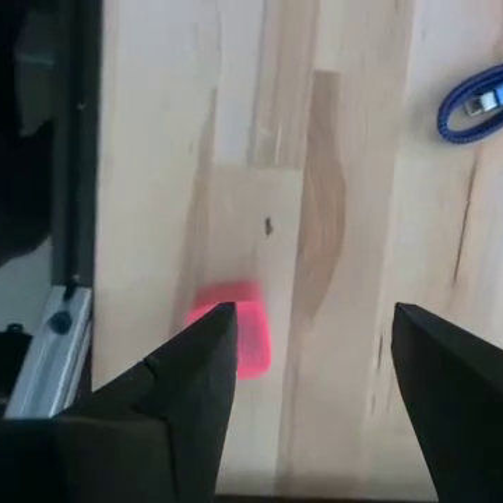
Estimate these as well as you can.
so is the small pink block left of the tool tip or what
Yes

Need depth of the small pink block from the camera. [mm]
The camera is 213 millimeters from the small pink block.

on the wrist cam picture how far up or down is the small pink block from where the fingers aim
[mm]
Roughly 67 millimeters down.

